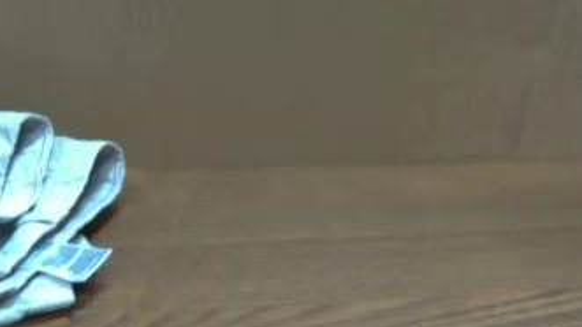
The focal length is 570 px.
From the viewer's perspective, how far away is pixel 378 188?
59.2 cm

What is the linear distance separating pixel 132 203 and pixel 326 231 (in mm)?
186

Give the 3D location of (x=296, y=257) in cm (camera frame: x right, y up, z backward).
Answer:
(0.4, -7.7, -46.4)

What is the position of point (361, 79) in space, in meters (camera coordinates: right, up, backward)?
(0.074, 0.087, -0.608)

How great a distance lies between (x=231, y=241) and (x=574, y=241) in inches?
12.09

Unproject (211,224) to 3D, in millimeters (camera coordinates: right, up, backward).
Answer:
(-70, -55, -508)

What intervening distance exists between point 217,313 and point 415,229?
0.21 meters

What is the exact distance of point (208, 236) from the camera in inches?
19.24

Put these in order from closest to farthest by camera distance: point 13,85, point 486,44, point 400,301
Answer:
point 400,301 < point 13,85 < point 486,44

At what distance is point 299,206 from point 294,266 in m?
0.10

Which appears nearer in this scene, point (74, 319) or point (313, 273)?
point (74, 319)

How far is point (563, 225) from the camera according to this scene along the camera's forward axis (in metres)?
0.53

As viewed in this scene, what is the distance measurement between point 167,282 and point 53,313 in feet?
0.27

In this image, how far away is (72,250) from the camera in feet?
1.35

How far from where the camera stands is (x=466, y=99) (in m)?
0.64

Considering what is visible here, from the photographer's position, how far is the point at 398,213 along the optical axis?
544 mm

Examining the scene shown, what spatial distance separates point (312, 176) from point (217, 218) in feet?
0.44

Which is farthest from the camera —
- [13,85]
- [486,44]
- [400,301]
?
[486,44]

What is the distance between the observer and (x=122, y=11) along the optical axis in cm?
54.3

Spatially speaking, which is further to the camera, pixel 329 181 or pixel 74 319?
pixel 329 181

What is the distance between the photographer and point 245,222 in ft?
1.69

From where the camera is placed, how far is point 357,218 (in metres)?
0.53

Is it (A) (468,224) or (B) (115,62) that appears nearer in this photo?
(A) (468,224)
